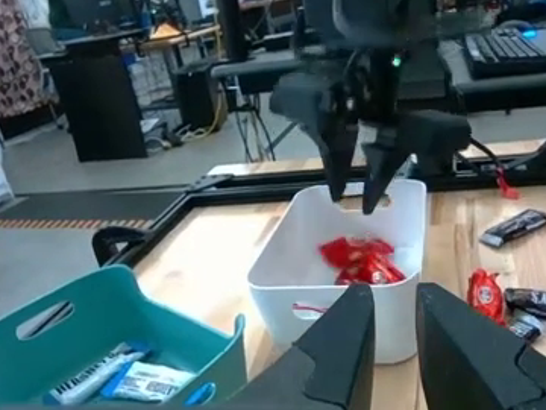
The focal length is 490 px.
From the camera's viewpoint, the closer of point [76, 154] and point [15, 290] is point [15, 290].
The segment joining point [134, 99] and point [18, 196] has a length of 1.13 m.
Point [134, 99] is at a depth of 4.10 m.
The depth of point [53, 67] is 4.08 m.
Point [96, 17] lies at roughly 4.04 m from the camera.
